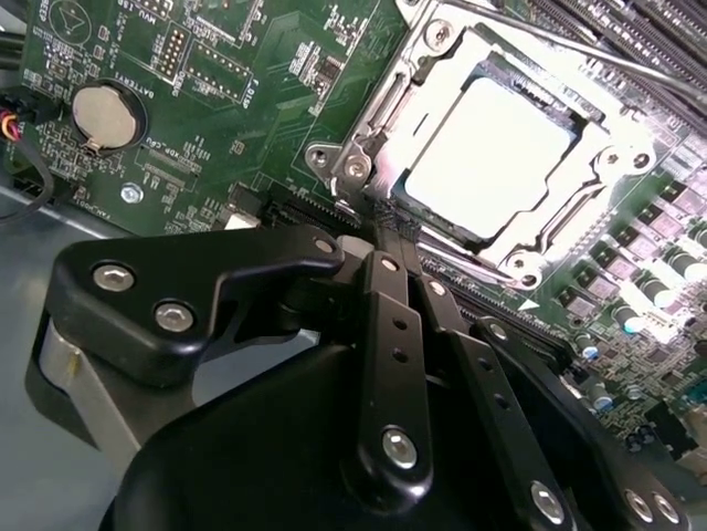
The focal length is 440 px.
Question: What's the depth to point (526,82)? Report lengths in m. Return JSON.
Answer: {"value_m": 0.133}

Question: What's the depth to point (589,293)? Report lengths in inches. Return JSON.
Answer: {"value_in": 6.7}

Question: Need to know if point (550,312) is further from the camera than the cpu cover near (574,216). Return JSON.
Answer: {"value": true}

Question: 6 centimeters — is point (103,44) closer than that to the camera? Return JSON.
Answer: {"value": false}

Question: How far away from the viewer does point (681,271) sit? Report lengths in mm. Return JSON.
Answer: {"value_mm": 160}

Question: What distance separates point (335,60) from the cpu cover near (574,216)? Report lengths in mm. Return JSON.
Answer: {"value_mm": 97}

